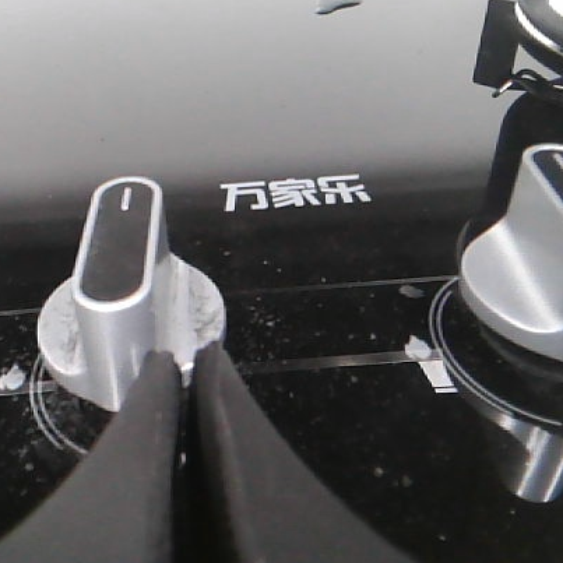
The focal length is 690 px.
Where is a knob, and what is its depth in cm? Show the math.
Location: (546, 274)
Edges: (546, 144), (546, 356)
Size in pixels = 356 - 144 = 212 px
Real size ≈ 4.8 cm
Distance from the camera = focal length * real size / size in pixels = 690 * 4.8 / 212 = 15.6 cm
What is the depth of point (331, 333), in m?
0.175
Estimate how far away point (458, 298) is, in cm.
18.1
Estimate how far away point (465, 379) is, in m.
0.160
